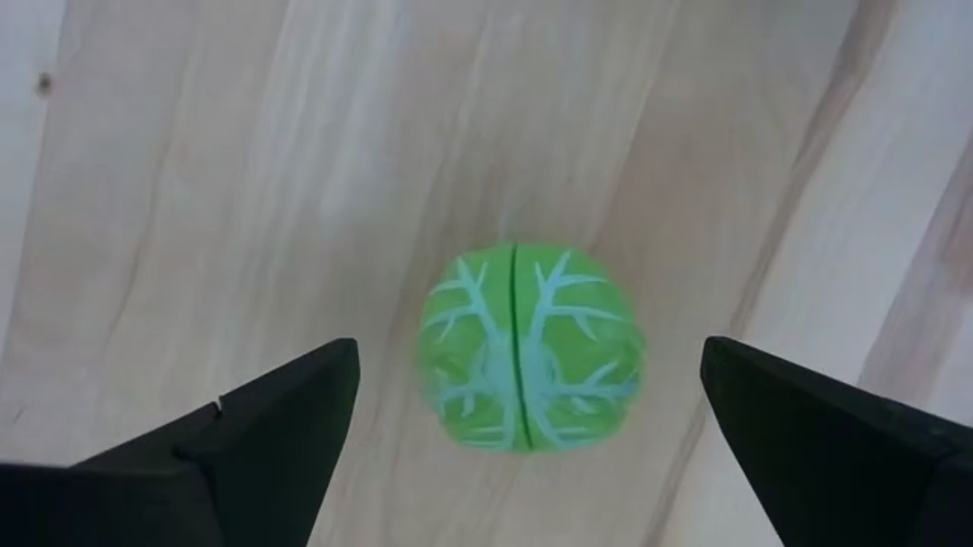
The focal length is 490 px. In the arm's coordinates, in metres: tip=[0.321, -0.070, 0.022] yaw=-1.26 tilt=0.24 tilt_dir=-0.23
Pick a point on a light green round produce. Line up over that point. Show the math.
Light green round produce: pixel (532, 353)
Spot straight below the gripper: (535, 363)
Error right in the picture ≈ -0.004 m
Error up in the picture ≈ 0.008 m
Picture right, in the arm's axes = (cos(yaw), sin(yaw)) = (cos(-1.26), sin(-1.26)) = (0.306, -0.952)
Picture up, in the arm's axes = (-sin(yaw), cos(yaw)) = (0.952, 0.306)
Move = error right × picture right + error up × picture up = -0.004 × (0.306, -0.952) + 0.008 × (0.952, 0.306) = (0.006, 0.006) m
New position = tip + move = (0.321, -0.070) + (0.006, 0.006) = (0.327, -0.064) m
Distance to move = √(0.006² + 0.006²) = 0.008 m
Lined up to begin with (within 0.02 m)? 0.008 < 0.02, so yes
